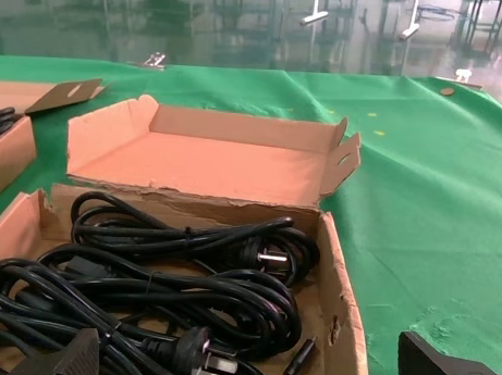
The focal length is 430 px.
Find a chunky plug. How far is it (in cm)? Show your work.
Location: (187, 355)
Opposite edges: (149, 339), (236, 365)
Size in the image = √((236 − 149)² + (365 − 339)²) = 91 px
Real size ≈ 5.4 cm
Depth = focal length × real size / size in the image = 430 × 5.4 / 91 = 25.5 cm
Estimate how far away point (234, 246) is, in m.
0.319
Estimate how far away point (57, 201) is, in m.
0.366
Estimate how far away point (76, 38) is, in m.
3.135
